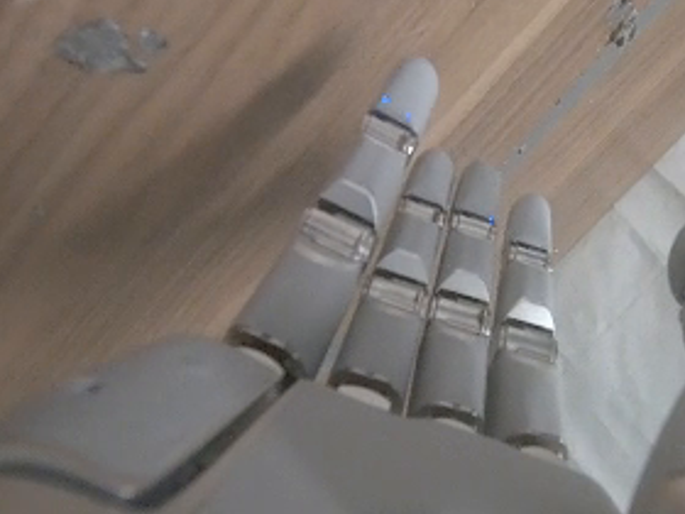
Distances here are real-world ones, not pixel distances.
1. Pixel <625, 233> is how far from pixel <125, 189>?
439 millimetres
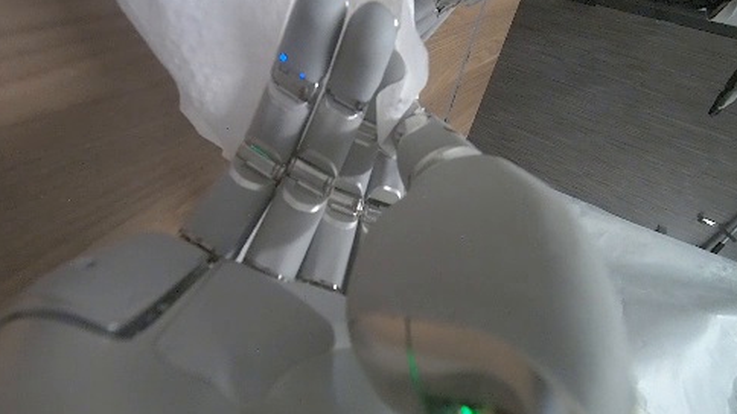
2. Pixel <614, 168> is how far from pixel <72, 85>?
1827 millimetres
